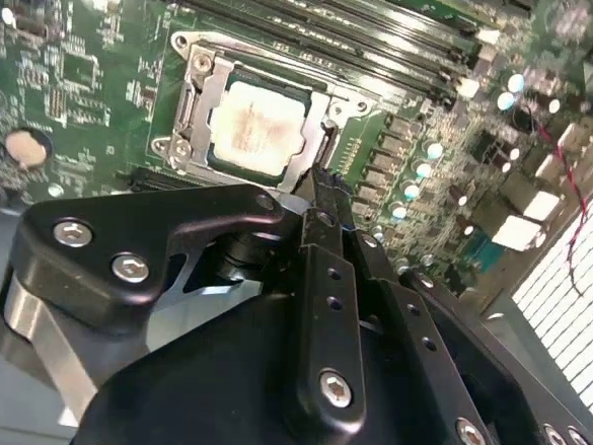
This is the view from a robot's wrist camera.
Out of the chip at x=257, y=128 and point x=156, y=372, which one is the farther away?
chip at x=257, y=128

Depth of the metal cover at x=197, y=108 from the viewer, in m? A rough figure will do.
0.20

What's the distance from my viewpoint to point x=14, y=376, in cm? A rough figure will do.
16

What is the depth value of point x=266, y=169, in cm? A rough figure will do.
22

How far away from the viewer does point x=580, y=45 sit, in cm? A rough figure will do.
19

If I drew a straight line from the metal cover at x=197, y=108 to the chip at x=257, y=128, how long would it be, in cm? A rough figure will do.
3

